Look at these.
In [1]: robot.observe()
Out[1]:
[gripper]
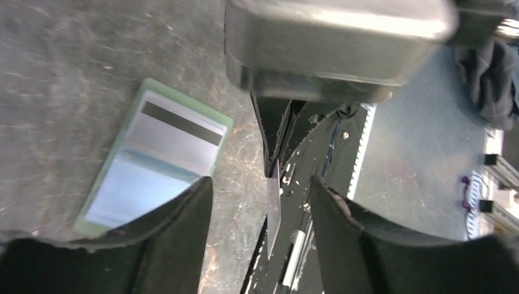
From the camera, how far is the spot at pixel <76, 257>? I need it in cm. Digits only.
4.3
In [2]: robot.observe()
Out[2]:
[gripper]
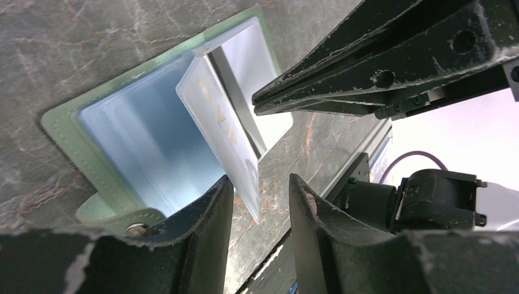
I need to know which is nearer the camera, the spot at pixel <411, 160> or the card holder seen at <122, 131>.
card holder seen at <122, 131>
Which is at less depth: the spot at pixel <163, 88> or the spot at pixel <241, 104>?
spot at pixel <163, 88>
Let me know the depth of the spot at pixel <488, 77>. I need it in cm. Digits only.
12.1
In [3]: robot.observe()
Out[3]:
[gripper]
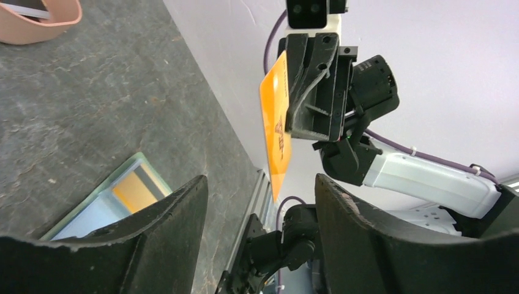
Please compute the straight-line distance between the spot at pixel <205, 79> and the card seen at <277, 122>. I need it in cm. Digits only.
57.0
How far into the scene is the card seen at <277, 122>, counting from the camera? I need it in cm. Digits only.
15.8
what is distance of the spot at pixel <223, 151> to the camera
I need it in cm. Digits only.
56.4
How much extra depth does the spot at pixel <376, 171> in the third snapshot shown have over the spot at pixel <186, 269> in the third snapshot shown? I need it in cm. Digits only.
25.1
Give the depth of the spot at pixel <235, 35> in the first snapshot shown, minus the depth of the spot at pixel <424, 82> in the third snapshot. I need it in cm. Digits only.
-55.2
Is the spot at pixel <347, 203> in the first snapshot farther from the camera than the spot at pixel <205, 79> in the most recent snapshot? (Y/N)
N
